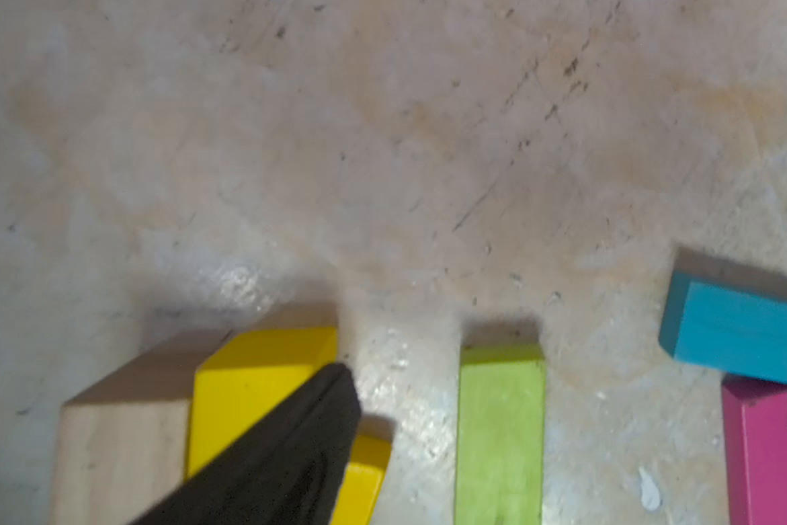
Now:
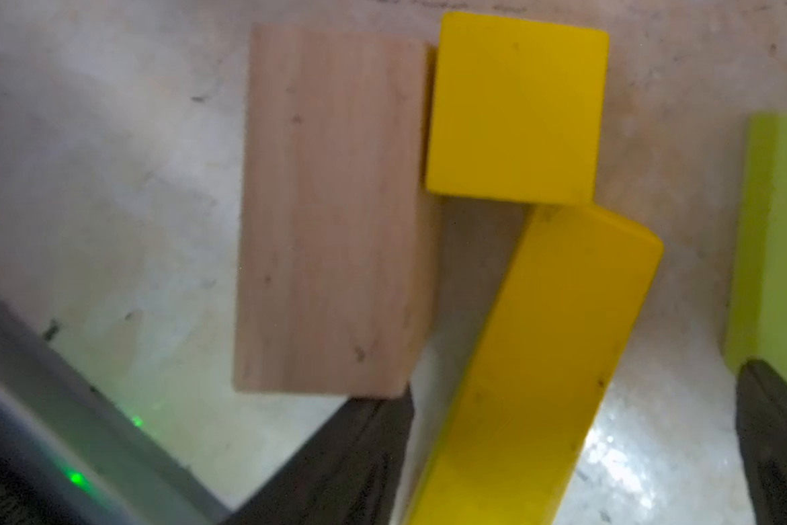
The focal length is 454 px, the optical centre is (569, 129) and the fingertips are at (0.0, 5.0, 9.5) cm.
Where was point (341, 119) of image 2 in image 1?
[122, 460]
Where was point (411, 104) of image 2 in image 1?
[176, 443]
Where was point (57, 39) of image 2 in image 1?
out of view
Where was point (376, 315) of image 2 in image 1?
out of view
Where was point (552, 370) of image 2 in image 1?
out of view
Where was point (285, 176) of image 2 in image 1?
[79, 505]
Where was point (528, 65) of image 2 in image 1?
[255, 397]
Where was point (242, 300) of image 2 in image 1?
out of view
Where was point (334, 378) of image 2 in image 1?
out of view
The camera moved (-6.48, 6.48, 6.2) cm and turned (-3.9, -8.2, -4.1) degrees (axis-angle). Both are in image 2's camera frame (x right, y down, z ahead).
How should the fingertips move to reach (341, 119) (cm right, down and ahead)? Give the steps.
Same point in image 1: (122, 460)
Lens distortion: small, but non-square pixels can throw off triangulation
Estimated depth: about 7.6 cm
Right of the camera = (x - centre x) * depth / focal length = (341 - 569) * 7.6 / 454 = -3.8 cm
Down from the camera = (y - centre y) * depth / focal length = (119 - 129) * 7.6 / 454 = -0.2 cm
Offset = (right, down, depth) - fingertips = (-3.8, -0.2, 7.6) - (0.0, 5.0, 9.5) = (-3.8, -5.2, -1.9) cm
Between the fingers? no
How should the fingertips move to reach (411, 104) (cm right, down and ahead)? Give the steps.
Same point in image 1: (176, 443)
Lens distortion: small, but non-square pixels can throw off triangulation
Estimated depth: about 7.7 cm
Right of the camera = (x - centre x) * depth / focal length = (411 - 569) * 7.7 / 454 = -2.7 cm
Down from the camera = (y - centre y) * depth / focal length = (104 - 129) * 7.7 / 454 = -0.4 cm
Offset = (right, down, depth) - fingertips = (-2.7, -0.4, 7.7) - (0.0, 5.0, 9.5) = (-2.7, -5.4, -1.8) cm
Between the fingers? no
